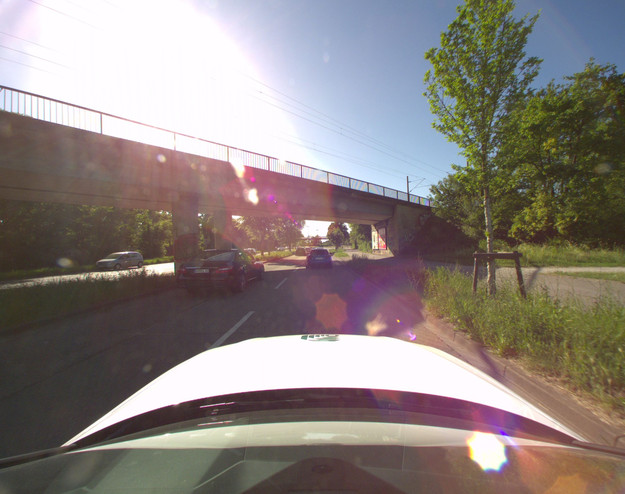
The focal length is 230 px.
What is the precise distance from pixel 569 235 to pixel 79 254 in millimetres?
43000

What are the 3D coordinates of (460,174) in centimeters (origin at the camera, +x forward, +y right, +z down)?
(498, 305, -149)

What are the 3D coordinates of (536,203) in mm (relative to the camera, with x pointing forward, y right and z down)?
(13539, 12708, -2418)

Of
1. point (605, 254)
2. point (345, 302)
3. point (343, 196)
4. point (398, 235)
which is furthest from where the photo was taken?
point (398, 235)

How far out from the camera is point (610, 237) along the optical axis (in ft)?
40.1

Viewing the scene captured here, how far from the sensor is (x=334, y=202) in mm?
19502

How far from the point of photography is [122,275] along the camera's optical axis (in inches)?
323

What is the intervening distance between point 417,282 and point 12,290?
10.8 meters

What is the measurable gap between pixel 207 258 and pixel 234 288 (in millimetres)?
1267

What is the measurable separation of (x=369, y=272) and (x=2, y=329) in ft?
36.2

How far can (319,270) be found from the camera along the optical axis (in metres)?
15.1

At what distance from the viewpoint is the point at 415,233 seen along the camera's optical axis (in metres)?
25.8

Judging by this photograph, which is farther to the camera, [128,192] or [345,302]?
[128,192]

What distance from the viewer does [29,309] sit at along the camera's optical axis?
15.4ft

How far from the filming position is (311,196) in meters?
17.8

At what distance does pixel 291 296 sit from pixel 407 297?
11.1 feet

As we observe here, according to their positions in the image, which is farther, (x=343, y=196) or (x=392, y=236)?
(x=392, y=236)

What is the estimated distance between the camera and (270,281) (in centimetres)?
1034

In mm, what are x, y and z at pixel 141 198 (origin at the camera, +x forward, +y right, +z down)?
(13551, -10161, -2665)

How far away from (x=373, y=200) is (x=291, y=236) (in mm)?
33449

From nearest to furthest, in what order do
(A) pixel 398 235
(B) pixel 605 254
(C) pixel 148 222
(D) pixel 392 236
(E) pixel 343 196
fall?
1. (B) pixel 605 254
2. (E) pixel 343 196
3. (A) pixel 398 235
4. (D) pixel 392 236
5. (C) pixel 148 222

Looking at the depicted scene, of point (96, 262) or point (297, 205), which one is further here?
point (96, 262)

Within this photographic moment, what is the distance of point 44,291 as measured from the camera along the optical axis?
5826mm
